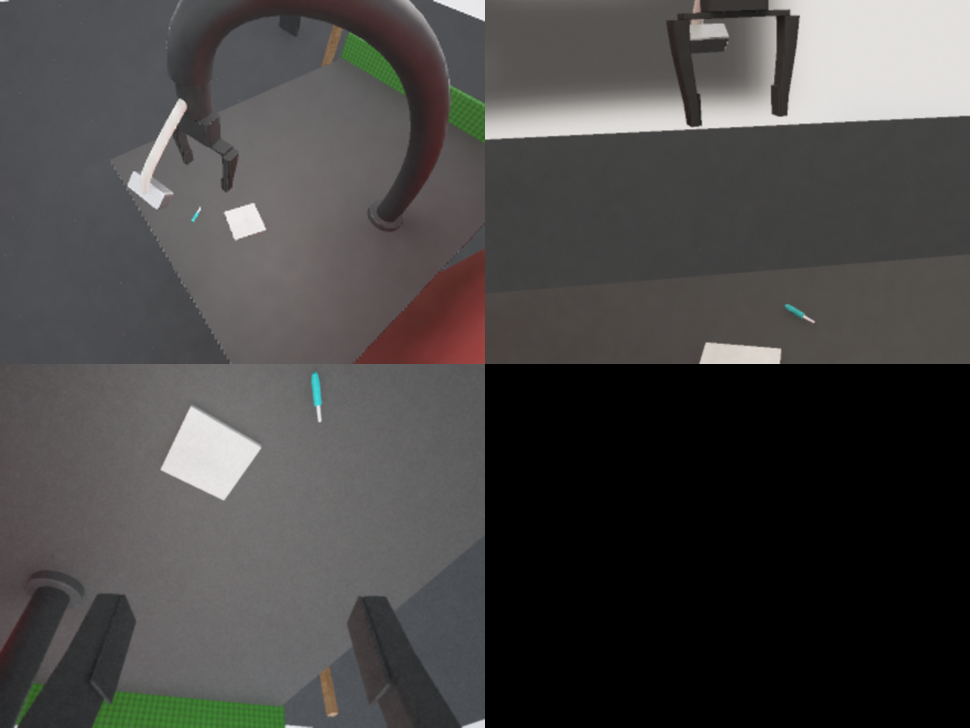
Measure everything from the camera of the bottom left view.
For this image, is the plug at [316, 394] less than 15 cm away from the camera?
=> Nope.
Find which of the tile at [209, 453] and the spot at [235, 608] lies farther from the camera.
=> The spot at [235, 608].
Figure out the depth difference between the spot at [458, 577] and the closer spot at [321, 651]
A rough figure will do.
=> About 121 cm.
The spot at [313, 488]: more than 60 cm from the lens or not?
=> Nope.
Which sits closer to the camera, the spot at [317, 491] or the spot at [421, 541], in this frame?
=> The spot at [317, 491].
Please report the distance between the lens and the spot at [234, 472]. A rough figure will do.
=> About 36 cm.
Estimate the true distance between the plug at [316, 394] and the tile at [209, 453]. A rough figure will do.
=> About 13 cm.
